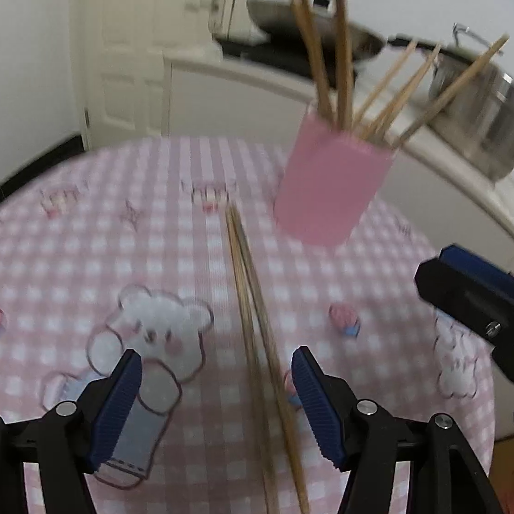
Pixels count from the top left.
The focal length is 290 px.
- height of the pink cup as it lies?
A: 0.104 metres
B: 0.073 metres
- A
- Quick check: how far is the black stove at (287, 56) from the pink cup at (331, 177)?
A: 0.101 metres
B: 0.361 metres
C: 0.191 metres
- B
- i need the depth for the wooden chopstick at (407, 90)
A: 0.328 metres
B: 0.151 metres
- B
